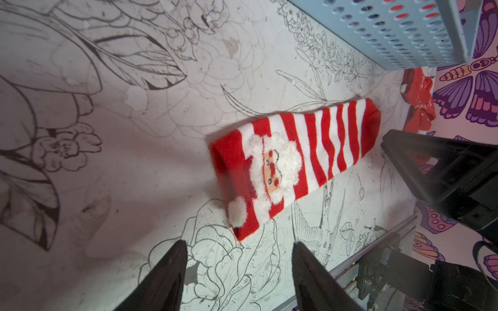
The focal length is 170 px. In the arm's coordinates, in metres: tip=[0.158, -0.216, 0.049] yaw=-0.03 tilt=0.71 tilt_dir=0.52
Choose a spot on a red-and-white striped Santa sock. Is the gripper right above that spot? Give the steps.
Red-and-white striped Santa sock: at (296, 161)
Where the gripper would land: (208, 220)
Offset right in the picture ~ 0.088 m
Offset up in the picture ~ 0.033 m
Picture right, in the arm's axes = (cos(yaw), sin(yaw)) = (cos(-0.03), sin(-0.03)) = (1.000, -0.030)
Picture up, in the arm's axes = (-sin(yaw), cos(yaw)) = (0.030, 1.000)
Move = offset right * picture right + offset up * picture up = 0.088 * (1.000, -0.030) + 0.033 * (0.030, 1.000) = (0.089, 0.030) m
New position = tip + move = (0.158, -0.216) + (0.089, 0.030) = (0.247, -0.186) m
Distance to move = sqrt(0.089**2 + 0.030**2) = 0.094 m
Lined up (within 0.02 m)? 0.094 >= 0.02, so no
